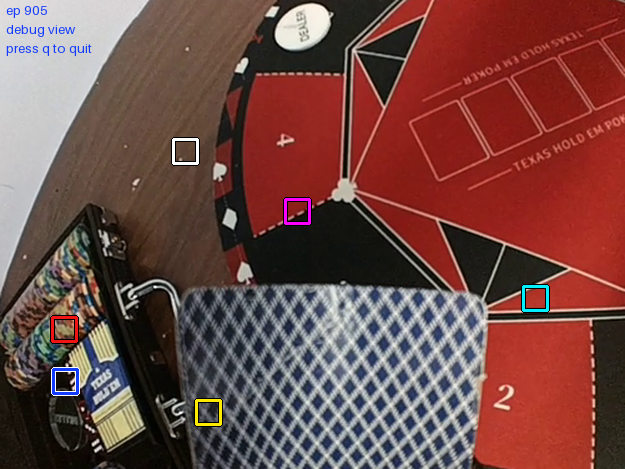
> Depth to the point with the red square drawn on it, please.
approximately 30.9 centimetres
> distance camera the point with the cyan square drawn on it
approximately 20.6 centimetres
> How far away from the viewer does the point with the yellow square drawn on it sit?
approximately 6.5 centimetres
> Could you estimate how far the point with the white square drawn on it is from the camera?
approximately 33.8 centimetres
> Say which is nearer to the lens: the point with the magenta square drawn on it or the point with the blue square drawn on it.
the point with the magenta square drawn on it
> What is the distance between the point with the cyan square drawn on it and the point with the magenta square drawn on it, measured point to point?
approximately 15.9 centimetres
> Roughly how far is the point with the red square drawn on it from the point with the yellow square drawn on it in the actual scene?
approximately 31.6 centimetres
